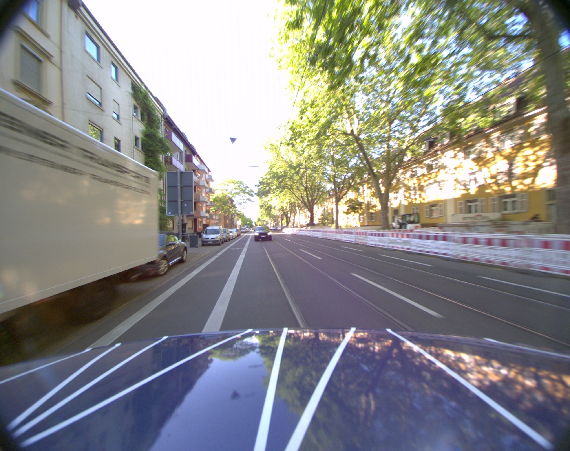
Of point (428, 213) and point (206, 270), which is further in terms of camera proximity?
point (428, 213)

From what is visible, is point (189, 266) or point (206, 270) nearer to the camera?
point (206, 270)

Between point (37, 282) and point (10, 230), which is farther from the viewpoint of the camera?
point (37, 282)

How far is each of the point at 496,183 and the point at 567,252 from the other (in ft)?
63.5

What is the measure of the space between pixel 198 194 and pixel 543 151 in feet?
127

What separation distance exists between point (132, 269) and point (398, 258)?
1048 centimetres

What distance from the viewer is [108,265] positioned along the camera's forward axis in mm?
3727

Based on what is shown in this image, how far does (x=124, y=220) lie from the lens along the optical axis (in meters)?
4.19

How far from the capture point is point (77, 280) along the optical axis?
3077mm

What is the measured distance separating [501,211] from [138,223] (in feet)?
90.2

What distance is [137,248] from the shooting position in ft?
15.2

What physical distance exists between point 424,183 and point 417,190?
4.79ft

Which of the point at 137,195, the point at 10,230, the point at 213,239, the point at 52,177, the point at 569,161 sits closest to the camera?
the point at 10,230

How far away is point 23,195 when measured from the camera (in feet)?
7.76

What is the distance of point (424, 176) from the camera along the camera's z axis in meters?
27.2

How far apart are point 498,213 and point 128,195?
90.5ft

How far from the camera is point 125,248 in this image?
4.23 m

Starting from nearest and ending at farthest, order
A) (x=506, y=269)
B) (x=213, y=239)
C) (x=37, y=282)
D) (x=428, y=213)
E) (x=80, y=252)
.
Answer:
(x=37, y=282) < (x=80, y=252) < (x=506, y=269) < (x=213, y=239) < (x=428, y=213)

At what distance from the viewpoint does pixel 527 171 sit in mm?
16786

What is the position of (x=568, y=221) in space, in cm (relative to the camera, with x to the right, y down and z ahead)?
(1014, -23, 718)

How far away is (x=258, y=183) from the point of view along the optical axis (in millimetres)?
39842

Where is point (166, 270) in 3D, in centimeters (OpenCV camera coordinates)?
(-412, 146, 687)

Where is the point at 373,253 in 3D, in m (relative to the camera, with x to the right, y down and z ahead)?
(5.06, 1.51, 11.63)
